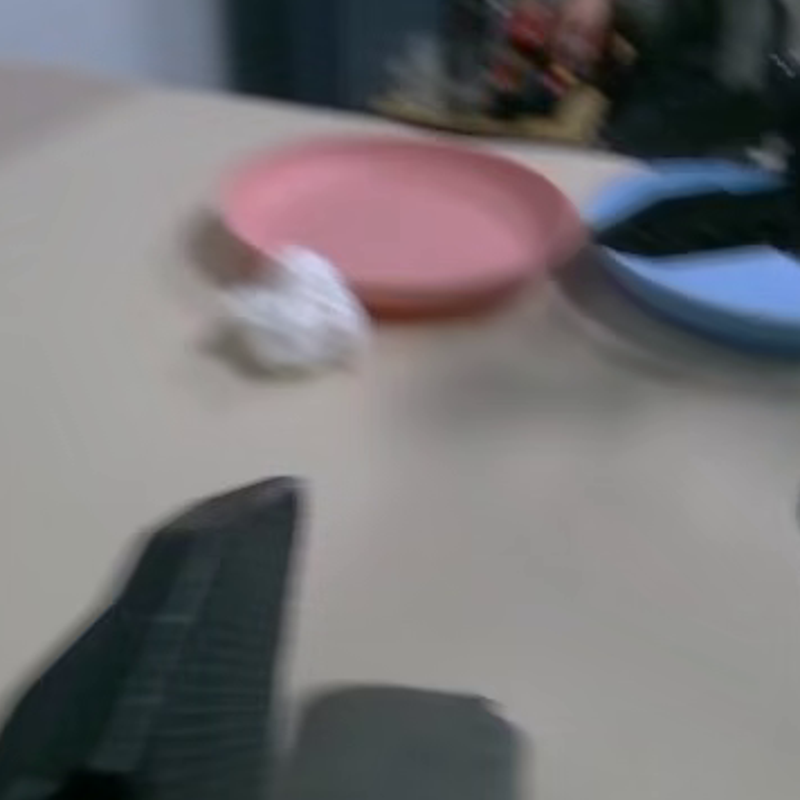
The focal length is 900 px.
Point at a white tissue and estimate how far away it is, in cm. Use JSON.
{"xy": [300, 322], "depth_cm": 38.2}
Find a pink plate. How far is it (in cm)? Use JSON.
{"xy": [434, 228], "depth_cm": 50.7}
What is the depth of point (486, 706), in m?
0.224
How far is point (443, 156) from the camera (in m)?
0.566
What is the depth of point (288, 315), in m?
0.381
